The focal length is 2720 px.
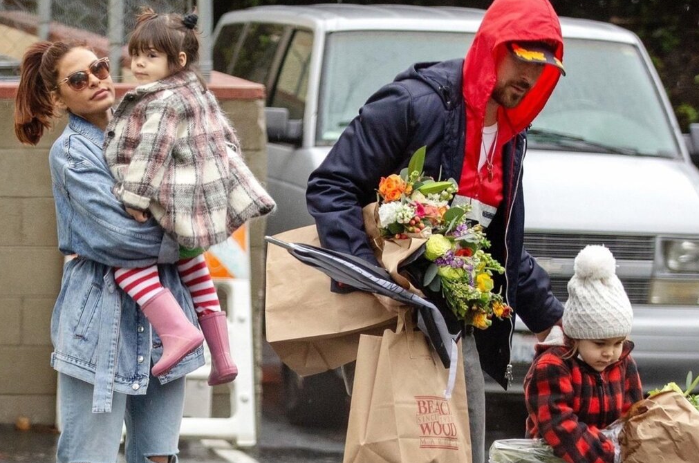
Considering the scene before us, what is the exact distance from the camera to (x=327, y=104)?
1488 centimetres

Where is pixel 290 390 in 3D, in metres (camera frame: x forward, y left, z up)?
(14.34, 0.31, -0.84)

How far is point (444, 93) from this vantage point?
764 cm

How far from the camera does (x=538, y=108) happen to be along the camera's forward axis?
7.94 metres

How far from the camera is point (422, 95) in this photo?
759 centimetres

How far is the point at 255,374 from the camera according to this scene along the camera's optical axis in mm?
13212

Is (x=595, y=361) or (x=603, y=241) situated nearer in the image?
(x=595, y=361)

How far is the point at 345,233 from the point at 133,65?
0.86m

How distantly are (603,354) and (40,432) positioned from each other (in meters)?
5.82

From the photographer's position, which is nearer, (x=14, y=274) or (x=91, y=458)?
(x=91, y=458)

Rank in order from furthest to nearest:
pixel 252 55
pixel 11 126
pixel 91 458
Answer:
pixel 252 55
pixel 11 126
pixel 91 458

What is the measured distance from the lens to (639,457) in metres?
7.76

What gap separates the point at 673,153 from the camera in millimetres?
15175

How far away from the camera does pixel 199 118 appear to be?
25.1 ft

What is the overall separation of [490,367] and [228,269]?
4.83 meters

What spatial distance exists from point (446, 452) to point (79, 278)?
49.1 inches

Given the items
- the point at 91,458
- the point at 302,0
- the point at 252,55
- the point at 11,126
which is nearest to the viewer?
the point at 91,458

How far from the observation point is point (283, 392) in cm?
1561

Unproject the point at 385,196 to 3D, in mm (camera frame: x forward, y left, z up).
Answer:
(7265, -96, 93)

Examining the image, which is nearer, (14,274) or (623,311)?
(623,311)

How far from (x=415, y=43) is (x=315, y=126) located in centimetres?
103

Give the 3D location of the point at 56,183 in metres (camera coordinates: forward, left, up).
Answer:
(7.62, 0.82, 0.13)

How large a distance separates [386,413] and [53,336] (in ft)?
4.16
